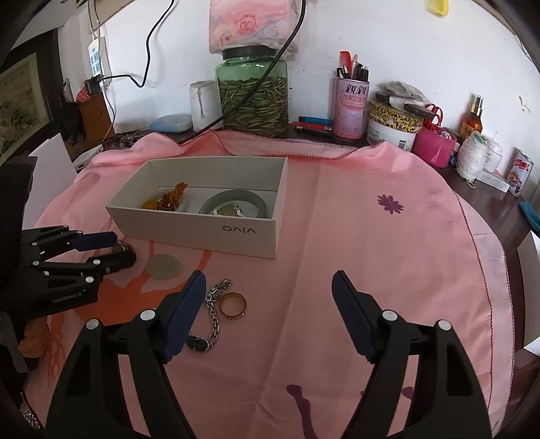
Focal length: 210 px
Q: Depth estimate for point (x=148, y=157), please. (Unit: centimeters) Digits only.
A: 31
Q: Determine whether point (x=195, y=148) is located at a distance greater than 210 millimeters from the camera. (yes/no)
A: Yes.
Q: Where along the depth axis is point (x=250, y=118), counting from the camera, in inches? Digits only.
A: 12
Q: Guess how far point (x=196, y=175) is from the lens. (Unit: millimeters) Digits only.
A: 242
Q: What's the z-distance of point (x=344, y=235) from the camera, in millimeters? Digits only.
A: 189
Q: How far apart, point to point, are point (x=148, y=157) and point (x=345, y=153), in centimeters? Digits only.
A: 33
